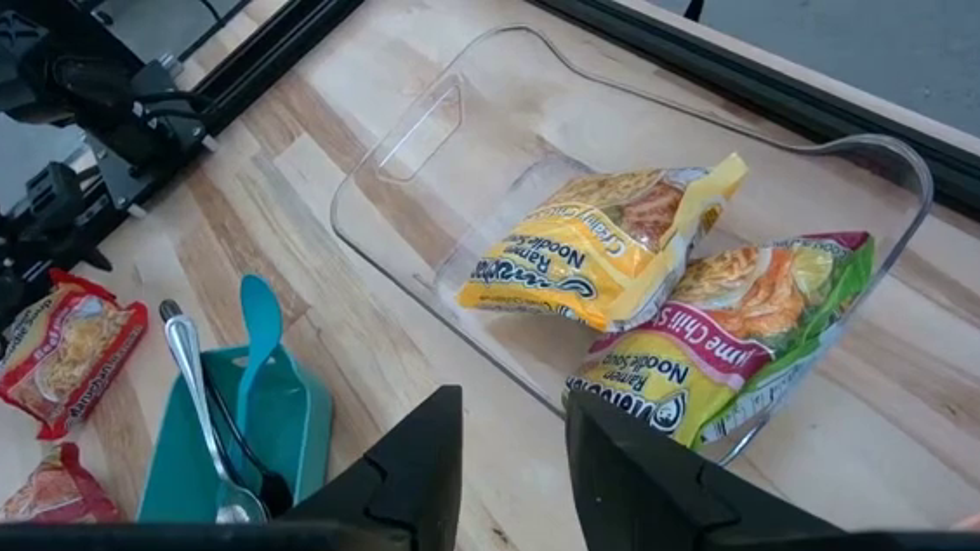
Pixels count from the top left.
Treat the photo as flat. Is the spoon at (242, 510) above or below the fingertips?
Below
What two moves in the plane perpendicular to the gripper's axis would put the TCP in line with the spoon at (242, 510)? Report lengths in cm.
Left: 15.6 cm; down: 19.3 cm
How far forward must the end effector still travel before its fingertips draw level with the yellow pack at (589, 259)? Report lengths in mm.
176 mm
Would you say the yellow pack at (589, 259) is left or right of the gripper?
Right
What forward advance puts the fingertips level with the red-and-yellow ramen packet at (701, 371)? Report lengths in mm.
107 mm
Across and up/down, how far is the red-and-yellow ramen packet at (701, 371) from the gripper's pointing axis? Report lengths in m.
Right: 0.084 m; down: 0.044 m
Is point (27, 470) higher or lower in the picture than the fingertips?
Lower
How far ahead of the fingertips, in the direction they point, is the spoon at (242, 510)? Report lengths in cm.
20.2 cm
